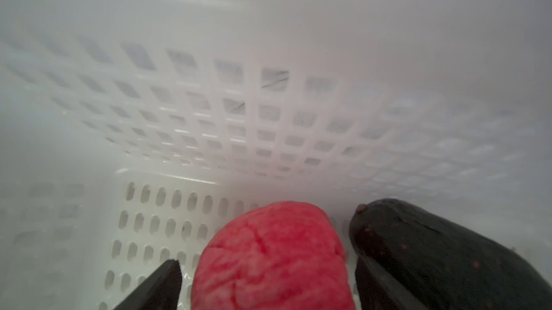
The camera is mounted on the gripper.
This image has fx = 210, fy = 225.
<question>Given the fingertips' 2 centimeters straight-line range, does the pink food seen at [272, 269] lie in range?
(1) Yes (2) No</question>
<answer>2</answer>
<question>In the frame, is the basket seen at [198, 125] right or left of the jaws?
(1) left (2) right</question>
<answer>1</answer>
<question>If the gripper travels 2 centimeters the way it's pointing, do its fingertips pass the point level with the basket seen at [198, 125]?
(1) Yes (2) No</question>
<answer>1</answer>
